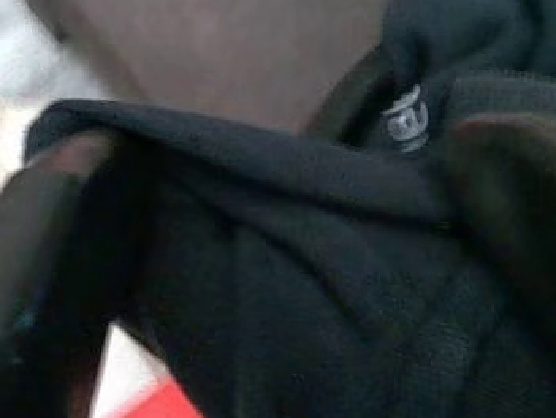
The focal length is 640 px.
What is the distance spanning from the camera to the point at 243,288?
95 mm

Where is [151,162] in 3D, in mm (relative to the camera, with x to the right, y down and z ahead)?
(-20, -7, 100)

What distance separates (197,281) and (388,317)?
0.092ft

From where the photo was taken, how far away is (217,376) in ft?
0.313

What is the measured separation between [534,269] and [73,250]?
5.8 centimetres

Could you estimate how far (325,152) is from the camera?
0.332 ft

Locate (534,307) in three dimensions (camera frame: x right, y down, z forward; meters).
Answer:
(0.032, 0.012, 0.087)

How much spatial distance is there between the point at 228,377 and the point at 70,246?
0.038 metres

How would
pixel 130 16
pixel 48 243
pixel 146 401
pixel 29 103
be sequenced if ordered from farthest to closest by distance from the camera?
pixel 29 103 → pixel 130 16 → pixel 146 401 → pixel 48 243

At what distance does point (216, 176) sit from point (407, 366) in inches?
1.51

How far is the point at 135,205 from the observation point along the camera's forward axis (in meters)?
0.094

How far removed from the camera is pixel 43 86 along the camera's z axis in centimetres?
102.4

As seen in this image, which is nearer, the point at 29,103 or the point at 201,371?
the point at 201,371

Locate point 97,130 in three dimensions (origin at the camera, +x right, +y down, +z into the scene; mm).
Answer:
(-27, -12, 94)

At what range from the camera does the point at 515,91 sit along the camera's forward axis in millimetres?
118

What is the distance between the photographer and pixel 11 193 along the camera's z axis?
69 millimetres

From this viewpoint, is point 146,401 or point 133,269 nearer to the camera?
point 133,269

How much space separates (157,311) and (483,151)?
0.175 ft

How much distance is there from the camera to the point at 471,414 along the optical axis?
0.085m

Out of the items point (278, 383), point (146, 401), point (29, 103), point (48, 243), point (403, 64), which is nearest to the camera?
point (48, 243)

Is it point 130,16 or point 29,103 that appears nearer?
point 130,16

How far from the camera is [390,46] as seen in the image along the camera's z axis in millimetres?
150
